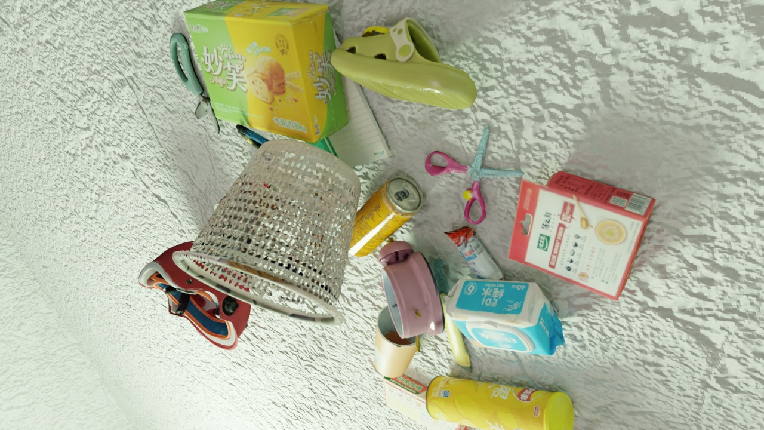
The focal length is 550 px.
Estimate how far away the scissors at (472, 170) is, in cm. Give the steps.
Opposite edges: (429, 153), (484, 219)
True span across the line of sight ≈ 10.3 cm
Span in pixels = sqrt((484 - 429)^2 + (219 - 153)^2) = 86 px
Depth = focal length * true span / span in pixels = 550 * 10.3 / 86 = 65.9 cm
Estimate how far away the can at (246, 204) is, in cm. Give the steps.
Opposite edges: (211, 215), (279, 215)
True span across the line of sight ≈ 11.4 cm
Span in pixels = 279 - 211 = 68 px
Depth = focal length * true span / span in pixels = 550 * 11.4 / 68 = 92.2 cm
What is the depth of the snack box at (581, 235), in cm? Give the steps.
Opposite edges: (517, 205), (639, 248)
True span across the line of sight ≈ 14.1 cm
Span in pixels = sqrt((639 - 517)^2 + (248 - 205)^2) = 129 px
Depth = focal length * true span / span in pixels = 550 * 14.1 / 129 = 60.1 cm
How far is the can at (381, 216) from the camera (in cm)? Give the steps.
Opposite edges: (416, 184), (348, 252)
True span across the line of sight ≈ 13.4 cm
Span in pixels = sqrt((416 - 348)^2 + (252 - 184)^2) = 96 px
Depth = focal length * true span / span in pixels = 550 * 13.4 / 96 = 76.8 cm
